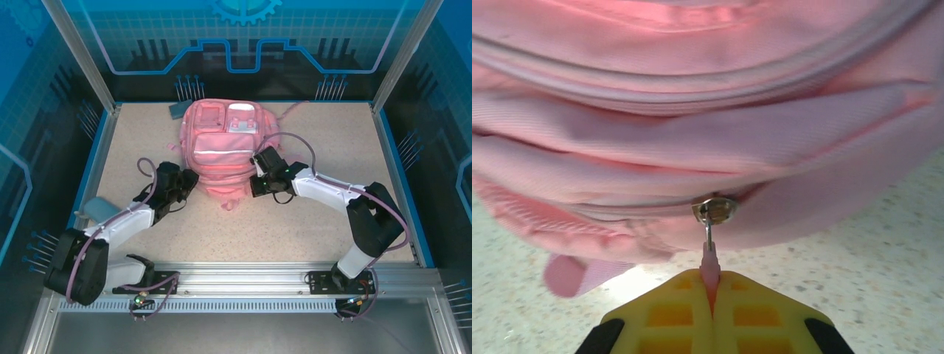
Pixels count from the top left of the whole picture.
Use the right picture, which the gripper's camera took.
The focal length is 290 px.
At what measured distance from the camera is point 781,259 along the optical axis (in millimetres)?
157

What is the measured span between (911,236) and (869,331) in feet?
0.171

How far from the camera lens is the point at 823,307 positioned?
150mm

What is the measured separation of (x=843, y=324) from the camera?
0.485 feet

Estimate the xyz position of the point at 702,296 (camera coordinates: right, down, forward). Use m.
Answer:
(-0.002, 0.029, 0.073)

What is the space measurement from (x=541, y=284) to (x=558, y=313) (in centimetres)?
2.3

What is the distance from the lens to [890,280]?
143mm

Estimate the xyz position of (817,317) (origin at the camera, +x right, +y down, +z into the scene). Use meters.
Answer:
(0.024, 0.030, 0.063)

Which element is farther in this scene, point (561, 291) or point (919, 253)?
point (561, 291)

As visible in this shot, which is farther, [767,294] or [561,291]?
[561,291]

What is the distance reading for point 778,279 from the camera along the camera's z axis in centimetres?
15.7

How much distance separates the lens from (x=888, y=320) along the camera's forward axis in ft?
0.468

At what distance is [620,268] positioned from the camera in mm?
174

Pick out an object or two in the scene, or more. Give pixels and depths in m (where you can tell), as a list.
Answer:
- metal slider (715, 210): 0.098 m
- bag (693, 133)

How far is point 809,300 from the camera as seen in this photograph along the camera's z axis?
0.152 metres

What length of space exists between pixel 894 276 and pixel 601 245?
14.2 cm

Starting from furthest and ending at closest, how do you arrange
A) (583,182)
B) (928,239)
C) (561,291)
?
(561,291), (928,239), (583,182)

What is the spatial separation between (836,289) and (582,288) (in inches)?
5.93
